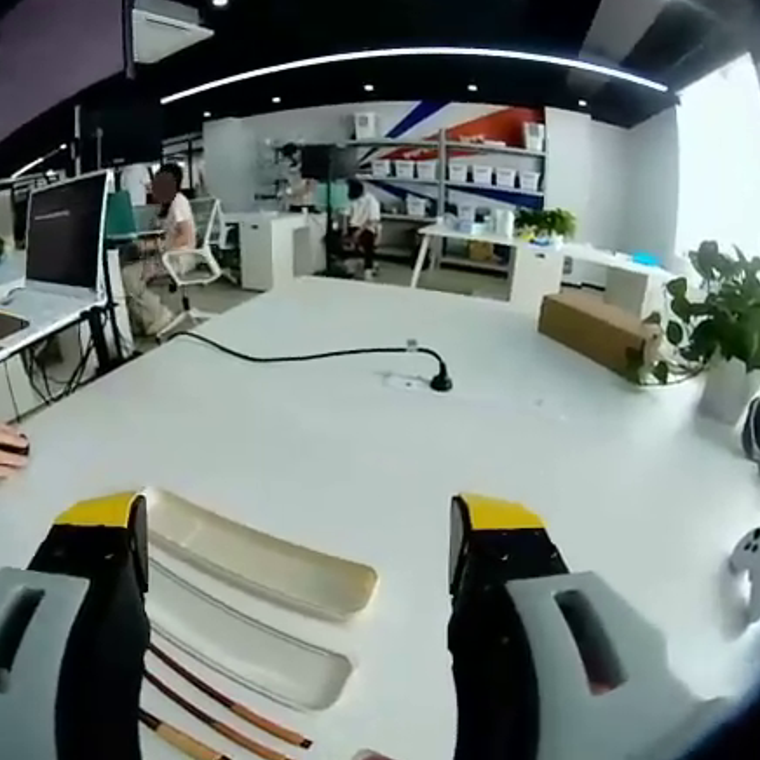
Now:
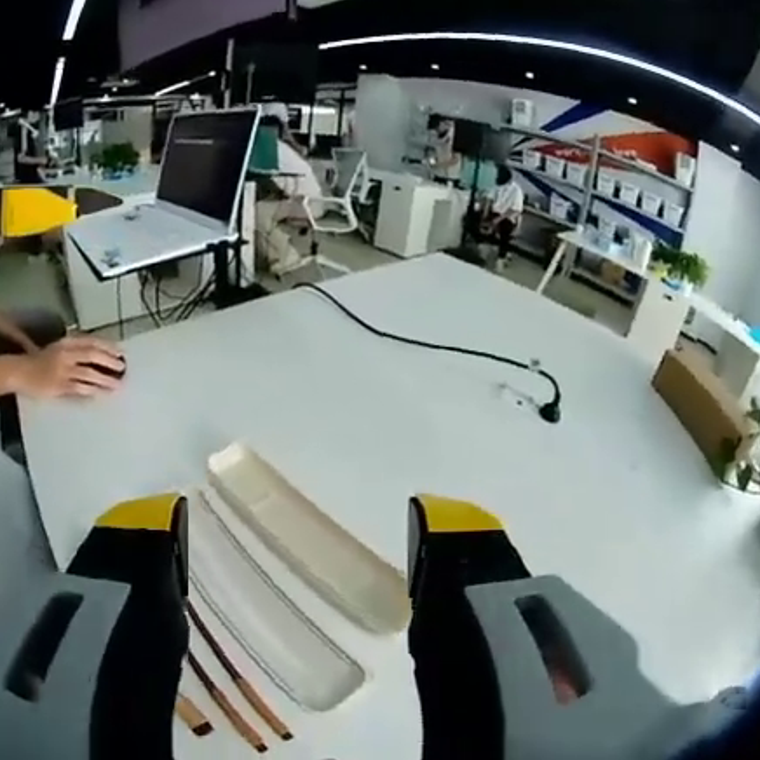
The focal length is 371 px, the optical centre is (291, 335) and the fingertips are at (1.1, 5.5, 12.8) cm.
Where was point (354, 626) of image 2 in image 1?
[317, 621]
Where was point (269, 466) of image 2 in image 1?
[185, 500]
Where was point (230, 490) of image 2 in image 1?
[157, 533]
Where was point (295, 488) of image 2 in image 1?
[217, 514]
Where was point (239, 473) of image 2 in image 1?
[159, 515]
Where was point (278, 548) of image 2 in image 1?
[218, 572]
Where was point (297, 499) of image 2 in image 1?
[223, 523]
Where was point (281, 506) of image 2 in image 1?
[210, 534]
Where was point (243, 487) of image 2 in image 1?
[167, 527]
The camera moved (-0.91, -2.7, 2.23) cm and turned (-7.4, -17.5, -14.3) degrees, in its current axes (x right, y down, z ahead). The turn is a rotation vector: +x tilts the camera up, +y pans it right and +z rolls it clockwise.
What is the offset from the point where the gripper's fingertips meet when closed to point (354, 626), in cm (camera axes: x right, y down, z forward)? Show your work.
Match in image 1: (317, 621)
Lens distortion: too large to triangulate
Depth by eye ≈ 21.9 cm
Right of the camera ≈ 4.9 cm
Down from the camera ≈ 22.7 cm
From the fingertips = (right, down, depth) − fingertips = (4.9, 22.7, 21.9) − (1.1, 5.5, 12.8) = (3.8, 17.2, 9.1) cm
If I closed now, would that point be between the fingertips? no
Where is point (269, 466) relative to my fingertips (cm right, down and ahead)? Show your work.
Match in image 1: (185, 500)
Lens distortion: too large to triangulate
Depth by eye ≈ 34.6 cm
Right of the camera ≈ -2.1 cm
Down from the camera ≈ 12.8 cm
From the fingertips = (right, down, depth) − fingertips = (-2.1, 12.8, 34.6) − (1.1, 5.5, 12.8) = (-3.2, 7.3, 21.8) cm
If I closed now, would that point be between the fingertips? no
